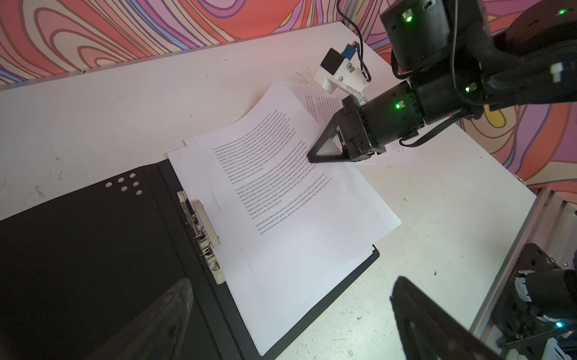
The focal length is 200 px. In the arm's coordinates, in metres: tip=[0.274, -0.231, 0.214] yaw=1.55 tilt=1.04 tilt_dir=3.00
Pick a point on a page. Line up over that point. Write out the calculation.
Page: pixel (269, 318)
Spot straight below the gripper: (257, 305)
Offset right in the picture: about 0.016 m
Offset up in the picture: about -0.014 m
Picture right, in the arm's axes = (cos(yaw), sin(yaw)) = (cos(1.55), sin(1.55)) = (0.021, 1.000)
Picture up, in the arm's axes = (-sin(yaw), cos(yaw)) = (-1.000, 0.021)
Move = offset right * picture right + offset up * picture up = 0.016 * (0.021, 1.000) + (-0.014) * (-1.000, 0.021) = (0.014, 0.016) m
Target = tip + move = (0.274, -0.231) + (0.014, 0.016) = (0.288, -0.215) m
Distance to move = sqrt(0.014^2 + 0.016^2) = 0.021 m
Already lined up (within 0.02 m)? 0.021 >= 0.02, so no
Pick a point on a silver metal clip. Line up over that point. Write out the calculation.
Silver metal clip: pixel (207, 239)
Spot straight below the gripper: (257, 305)
Offset right in the picture: about -0.076 m
Offset up in the picture: about 0.073 m
Picture right, in the arm's axes = (cos(yaw), sin(yaw)) = (cos(1.55), sin(1.55)) = (0.021, 1.000)
Picture up, in the arm's axes = (-sin(yaw), cos(yaw)) = (-1.000, 0.021)
Move = offset right * picture right + offset up * picture up = -0.076 * (0.021, 1.000) + 0.073 * (-1.000, 0.021) = (-0.075, -0.074) m
Target = tip + move = (0.274, -0.231) + (-0.075, -0.074) = (0.199, -0.305) m
Distance to move = sqrt((-0.075)^2 + (-0.074)^2) = 0.105 m
Already lined up (within 0.02 m)? 0.105 >= 0.02, so no
